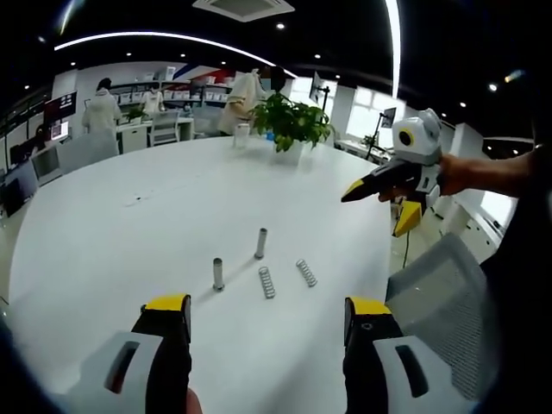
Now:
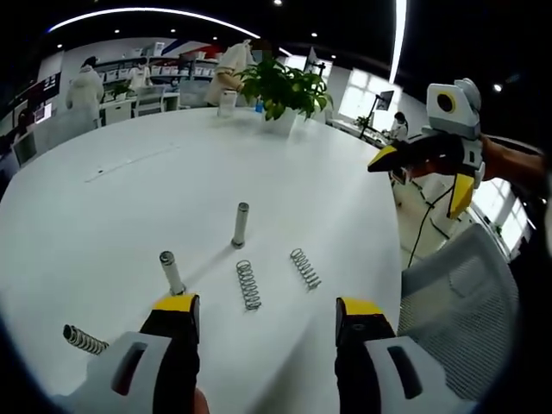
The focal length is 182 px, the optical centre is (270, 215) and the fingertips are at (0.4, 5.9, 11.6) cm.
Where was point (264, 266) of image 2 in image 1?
[278, 272]
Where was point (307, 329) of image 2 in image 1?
[308, 326]
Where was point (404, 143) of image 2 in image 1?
[371, 176]
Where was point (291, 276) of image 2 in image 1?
[297, 279]
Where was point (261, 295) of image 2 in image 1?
[275, 290]
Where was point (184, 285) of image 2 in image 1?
[223, 283]
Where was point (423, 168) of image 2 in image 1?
[391, 193]
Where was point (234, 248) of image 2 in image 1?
[256, 260]
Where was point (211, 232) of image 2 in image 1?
[235, 248]
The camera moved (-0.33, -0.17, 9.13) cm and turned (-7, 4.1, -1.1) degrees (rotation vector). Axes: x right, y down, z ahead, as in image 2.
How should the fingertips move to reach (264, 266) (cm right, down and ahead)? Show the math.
In image 1: (278, 272)
Lens distortion: too large to triangulate
Depth ≈ 20.2 cm
Right of the camera = (x - centre x) * depth / focal length = (264 - 270) * 20.2 / 182 = -0.7 cm
Down from the camera = (y - centre y) * depth / focal length = (266 - 215) * 20.2 / 182 = 5.7 cm
Offset = (right, down, depth) - fingertips = (-0.7, 5.7, 20.2) - (0.4, 5.9, 11.6) = (-1.1, -0.2, 8.6) cm
Is that point where the fingertips would close? no
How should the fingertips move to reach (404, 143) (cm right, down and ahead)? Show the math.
In image 1: (371, 176)
Lens distortion: too large to triangulate
Depth ≈ 17.0 cm
Right of the camera ≈ 16.7 cm
Down from the camera ≈ -9.0 cm
Offset = (right, down, depth) - fingertips = (16.7, -9.0, 17.0) - (0.4, 5.9, 11.6) = (16.3, -14.9, 5.4) cm
Is that point where the fingertips would close? no
